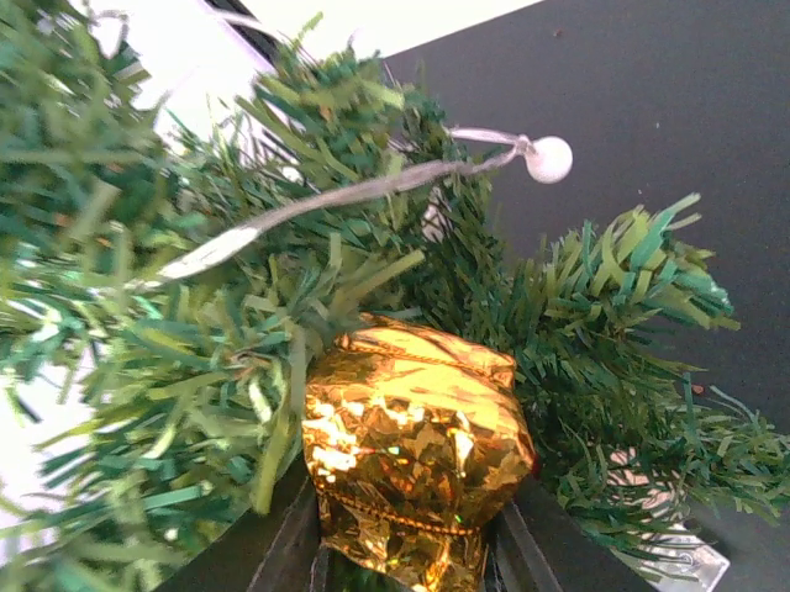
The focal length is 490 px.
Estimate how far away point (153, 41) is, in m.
0.71
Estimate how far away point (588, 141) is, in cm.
47.1
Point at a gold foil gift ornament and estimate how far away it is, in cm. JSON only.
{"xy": [414, 450], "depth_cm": 7.0}
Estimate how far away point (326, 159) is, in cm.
8.6
